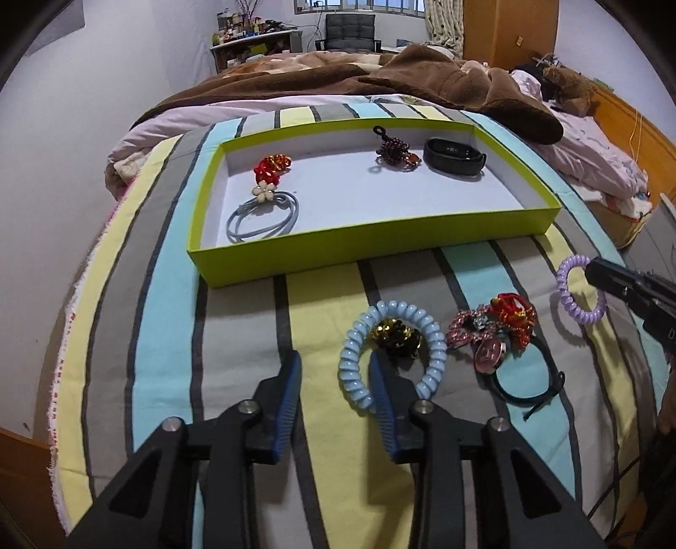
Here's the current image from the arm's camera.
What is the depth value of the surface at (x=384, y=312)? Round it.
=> 13 centimeters.
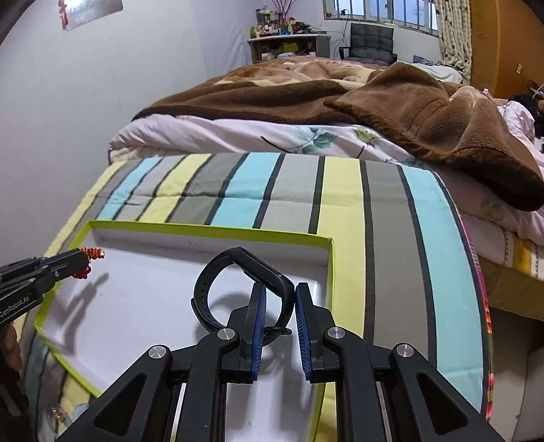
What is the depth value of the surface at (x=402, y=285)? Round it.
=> 15 centimeters.
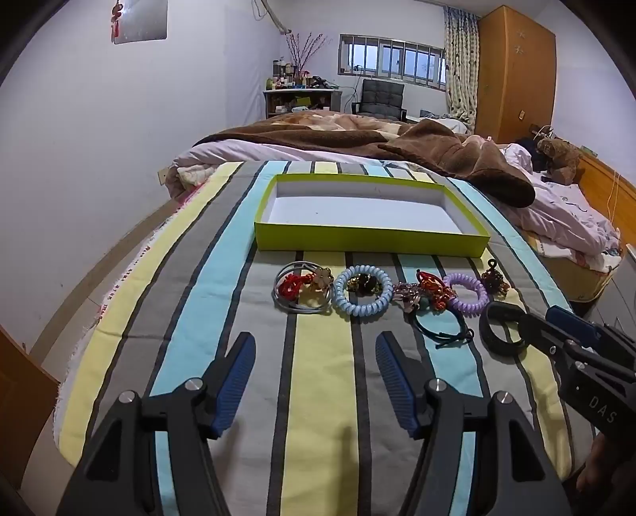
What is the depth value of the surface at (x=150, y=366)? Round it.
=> 15 centimeters.
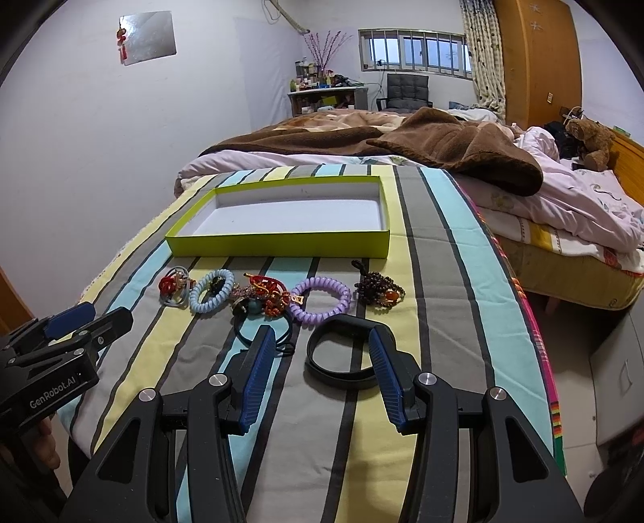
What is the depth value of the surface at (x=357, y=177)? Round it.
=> 34 centimeters.
